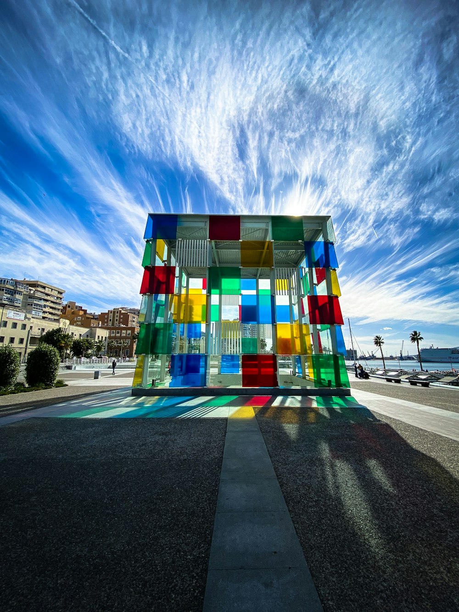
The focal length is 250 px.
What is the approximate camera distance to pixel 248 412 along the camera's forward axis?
10141mm

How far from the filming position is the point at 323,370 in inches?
600

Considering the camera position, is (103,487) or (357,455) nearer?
(103,487)

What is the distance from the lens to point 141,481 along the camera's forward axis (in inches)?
182

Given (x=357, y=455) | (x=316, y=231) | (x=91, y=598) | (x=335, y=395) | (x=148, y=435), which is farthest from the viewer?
(x=316, y=231)

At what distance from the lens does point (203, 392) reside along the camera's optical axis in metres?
14.2

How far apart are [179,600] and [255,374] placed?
41.6 feet

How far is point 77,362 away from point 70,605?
56600 mm

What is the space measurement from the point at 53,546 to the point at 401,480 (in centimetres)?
560

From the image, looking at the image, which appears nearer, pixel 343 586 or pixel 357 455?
pixel 343 586

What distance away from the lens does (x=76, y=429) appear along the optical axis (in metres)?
7.79

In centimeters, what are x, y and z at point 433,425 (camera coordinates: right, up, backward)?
(673, -396, -829)

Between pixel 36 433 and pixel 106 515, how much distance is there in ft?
17.9

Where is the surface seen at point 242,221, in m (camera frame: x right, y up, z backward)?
(0.81, 5.39, -16.09)

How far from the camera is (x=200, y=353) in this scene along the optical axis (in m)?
15.0

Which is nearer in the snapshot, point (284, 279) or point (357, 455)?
point (357, 455)

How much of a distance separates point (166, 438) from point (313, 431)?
4384 millimetres

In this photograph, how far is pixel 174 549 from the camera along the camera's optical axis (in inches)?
118

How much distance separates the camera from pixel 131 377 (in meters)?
27.0

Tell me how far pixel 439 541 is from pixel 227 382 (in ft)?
47.5

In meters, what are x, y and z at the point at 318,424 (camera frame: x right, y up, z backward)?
(3.00, -3.99, -8.42)

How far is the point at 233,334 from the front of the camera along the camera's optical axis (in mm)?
17453

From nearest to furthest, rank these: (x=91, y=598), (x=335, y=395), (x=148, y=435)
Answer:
1. (x=91, y=598)
2. (x=148, y=435)
3. (x=335, y=395)
